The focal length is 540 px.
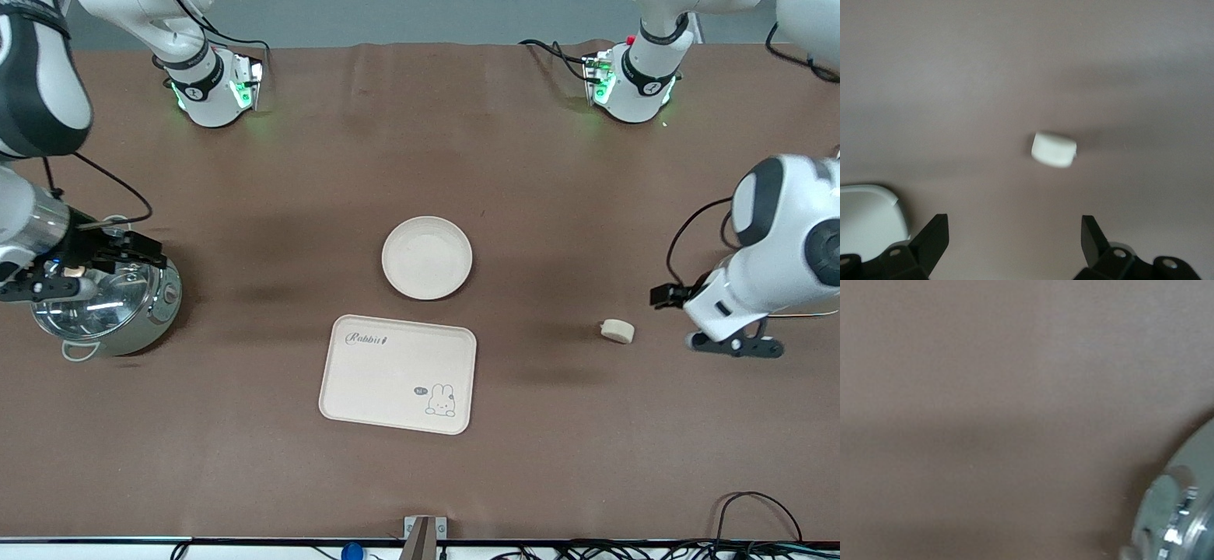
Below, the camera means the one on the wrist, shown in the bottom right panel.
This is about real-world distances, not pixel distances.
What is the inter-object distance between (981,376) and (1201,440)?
0.565 feet

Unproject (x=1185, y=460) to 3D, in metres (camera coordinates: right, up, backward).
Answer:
(0.110, -0.029, -0.388)

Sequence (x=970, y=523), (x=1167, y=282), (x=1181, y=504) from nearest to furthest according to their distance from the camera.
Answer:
(x=1181, y=504) < (x=1167, y=282) < (x=970, y=523)

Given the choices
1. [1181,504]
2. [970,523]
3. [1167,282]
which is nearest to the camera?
[1181,504]

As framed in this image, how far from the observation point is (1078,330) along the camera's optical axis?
1.394 feet

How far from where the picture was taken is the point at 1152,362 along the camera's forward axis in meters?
0.422

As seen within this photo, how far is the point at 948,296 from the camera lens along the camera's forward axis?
1.417 ft

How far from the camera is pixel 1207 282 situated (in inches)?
16.32

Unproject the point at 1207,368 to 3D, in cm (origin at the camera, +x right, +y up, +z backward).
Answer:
(13.3, 3.7, -41.8)

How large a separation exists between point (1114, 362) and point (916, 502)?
196 mm

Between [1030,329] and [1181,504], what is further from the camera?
[1030,329]

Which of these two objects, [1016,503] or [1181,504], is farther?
[1016,503]

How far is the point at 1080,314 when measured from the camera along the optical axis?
424 mm

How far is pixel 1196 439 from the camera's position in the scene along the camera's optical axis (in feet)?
1.331

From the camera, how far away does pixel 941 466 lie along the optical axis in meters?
0.443

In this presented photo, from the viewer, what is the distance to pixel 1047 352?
0.428 metres

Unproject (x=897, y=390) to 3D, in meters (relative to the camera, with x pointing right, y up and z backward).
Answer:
(-0.106, 0.024, -0.442)

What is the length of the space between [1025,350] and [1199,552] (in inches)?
7.93

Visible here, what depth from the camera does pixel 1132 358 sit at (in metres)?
0.423

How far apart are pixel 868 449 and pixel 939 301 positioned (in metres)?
0.135

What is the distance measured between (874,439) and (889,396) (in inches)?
1.54

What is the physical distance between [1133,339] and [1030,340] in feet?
0.254
